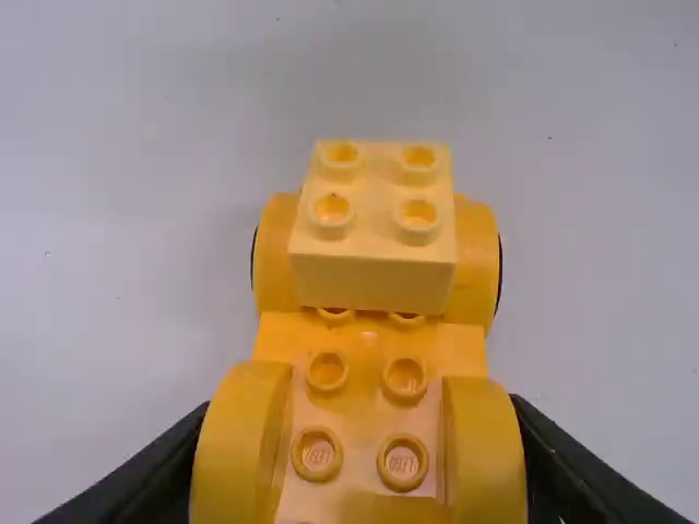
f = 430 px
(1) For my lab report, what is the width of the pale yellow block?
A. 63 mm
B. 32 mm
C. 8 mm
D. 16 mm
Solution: B.
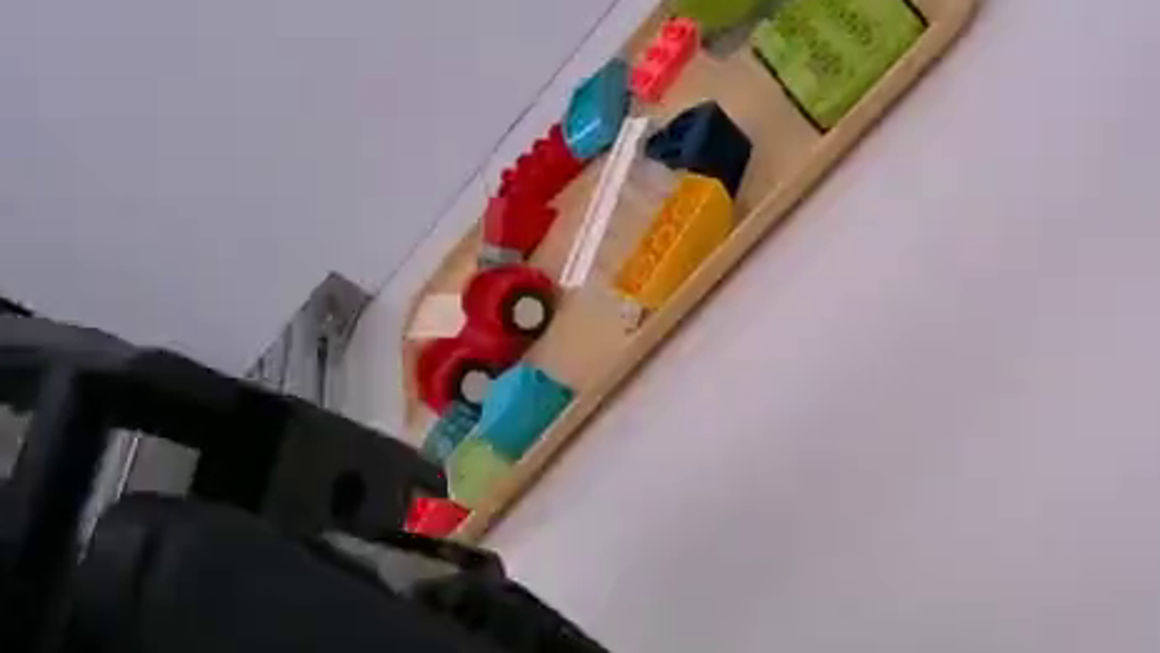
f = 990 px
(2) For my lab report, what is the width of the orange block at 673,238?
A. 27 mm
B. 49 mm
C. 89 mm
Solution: A.
